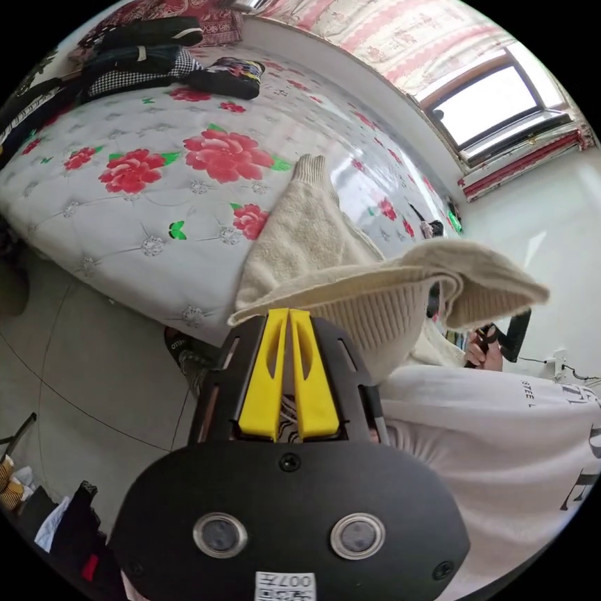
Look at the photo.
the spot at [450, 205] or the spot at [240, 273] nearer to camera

The spot at [240, 273]

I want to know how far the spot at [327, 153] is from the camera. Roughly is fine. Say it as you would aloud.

Fifty-five centimetres

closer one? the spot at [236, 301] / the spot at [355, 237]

The spot at [236, 301]

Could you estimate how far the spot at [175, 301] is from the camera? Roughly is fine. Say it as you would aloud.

Twenty-four centimetres

